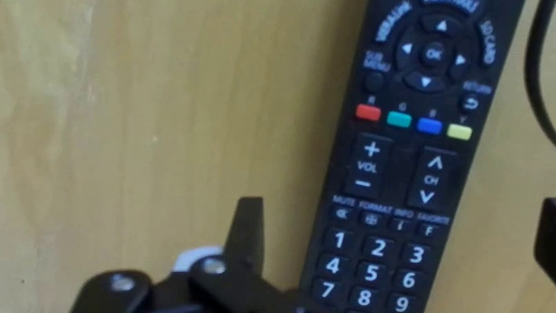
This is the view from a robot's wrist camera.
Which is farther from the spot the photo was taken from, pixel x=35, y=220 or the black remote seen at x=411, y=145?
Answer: pixel x=35, y=220
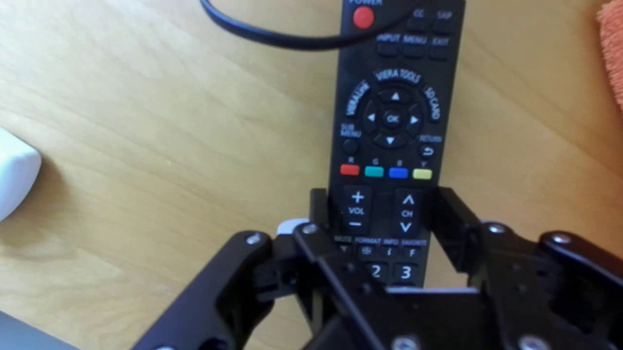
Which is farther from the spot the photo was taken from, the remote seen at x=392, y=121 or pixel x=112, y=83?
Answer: pixel x=112, y=83
